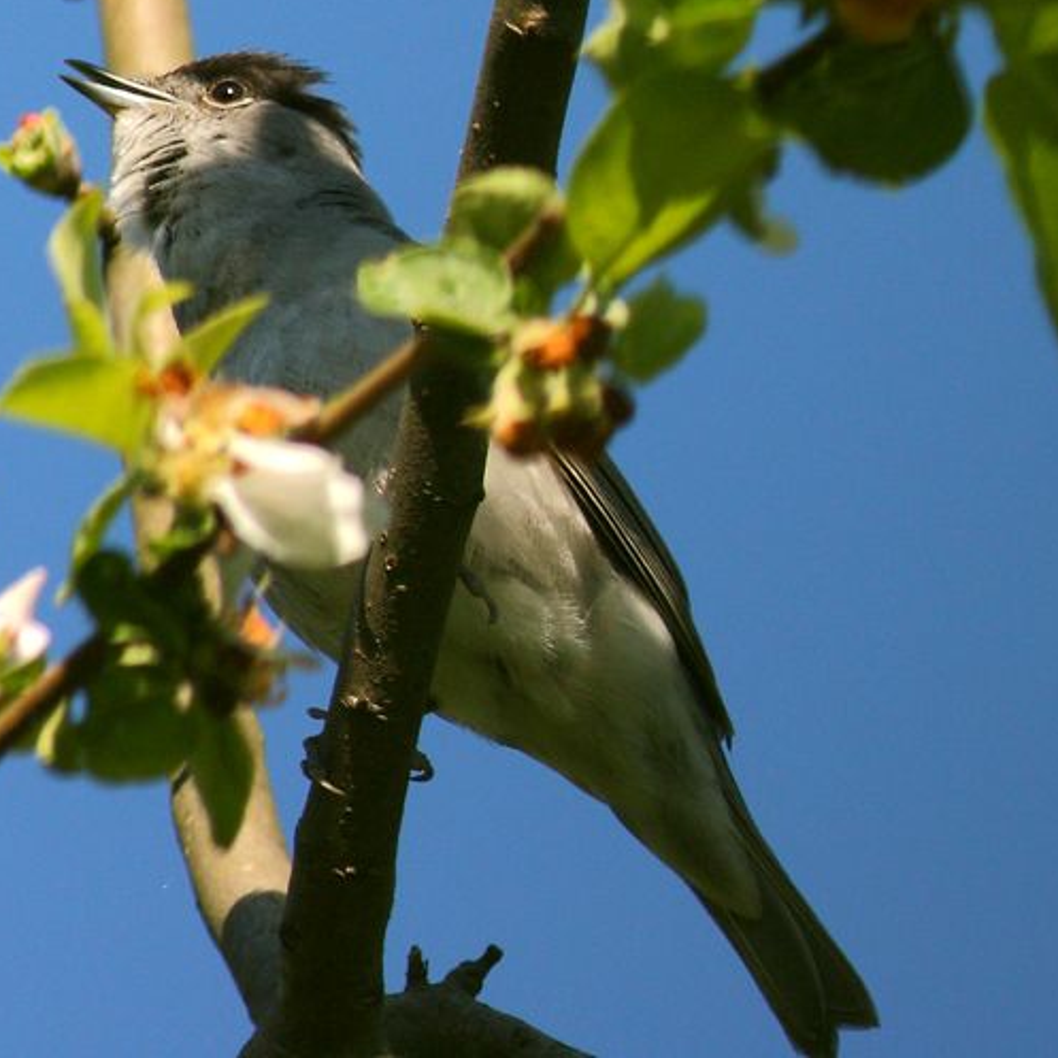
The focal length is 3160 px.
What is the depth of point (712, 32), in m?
0.319
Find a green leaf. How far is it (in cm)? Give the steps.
Pixel: (663, 169)
Edges: (580, 252), (746, 90)
Apparent size = sqrt((746 - 580)**2 + (252 - 90)**2) = 232 px
Physical size ~ 2.3 cm
Depth = focal length * physical size / apparent size = 3160 * 2.3 / 232 = 31.3 cm
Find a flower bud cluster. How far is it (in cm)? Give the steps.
Pixel: (260, 471)
Edges: (154, 386), (367, 550)
Apparent size = sqrt((367 - 154)**2 + (550 - 386)**2) = 269 px
Physical size ~ 2.7 cm
Depth = focal length * physical size / apparent size = 3160 * 2.7 / 269 = 31.7 cm
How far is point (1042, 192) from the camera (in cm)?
31.8
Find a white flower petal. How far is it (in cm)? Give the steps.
Pixel: (294, 503)
Edges: (235, 473), (367, 541)
Apparent size = sqrt((367 - 235)**2 + (541 - 473)**2) = 148 px
Physical size ~ 1.5 cm
Depth = focal length * physical size / apparent size = 3160 * 1.5 / 148 = 32.0 cm
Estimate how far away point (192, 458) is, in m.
0.323
